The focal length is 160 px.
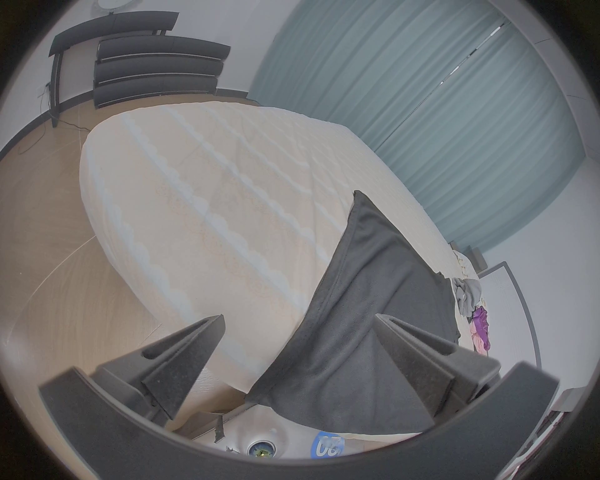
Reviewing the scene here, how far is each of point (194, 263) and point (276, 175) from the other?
184 mm

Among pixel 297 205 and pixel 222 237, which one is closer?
pixel 222 237

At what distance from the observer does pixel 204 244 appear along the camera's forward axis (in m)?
0.139

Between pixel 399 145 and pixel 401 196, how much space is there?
0.868m

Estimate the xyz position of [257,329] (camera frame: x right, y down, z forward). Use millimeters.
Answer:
(-37, 79, 129)

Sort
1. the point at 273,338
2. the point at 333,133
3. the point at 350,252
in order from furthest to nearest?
the point at 333,133, the point at 350,252, the point at 273,338

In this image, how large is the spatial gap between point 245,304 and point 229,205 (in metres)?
0.108

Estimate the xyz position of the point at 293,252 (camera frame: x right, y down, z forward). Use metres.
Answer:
(-0.007, 0.014, 0.189)

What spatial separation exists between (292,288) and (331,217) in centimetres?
15.0

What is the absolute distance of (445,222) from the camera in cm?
133.3

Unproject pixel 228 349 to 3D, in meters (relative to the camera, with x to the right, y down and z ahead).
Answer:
(-0.059, 0.092, 0.114)

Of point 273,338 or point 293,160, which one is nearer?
point 273,338

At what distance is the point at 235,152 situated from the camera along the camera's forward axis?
0.740ft

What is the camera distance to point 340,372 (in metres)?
0.136

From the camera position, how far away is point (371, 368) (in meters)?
0.154

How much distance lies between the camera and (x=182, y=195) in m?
0.147

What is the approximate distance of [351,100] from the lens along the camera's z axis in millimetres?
1186

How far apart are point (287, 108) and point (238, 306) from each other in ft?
6.844

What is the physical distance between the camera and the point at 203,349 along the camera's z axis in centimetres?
6.7

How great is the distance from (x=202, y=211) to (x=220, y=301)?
0.305ft

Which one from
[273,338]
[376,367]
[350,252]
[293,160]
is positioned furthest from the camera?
[293,160]

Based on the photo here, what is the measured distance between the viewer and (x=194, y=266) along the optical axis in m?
0.126
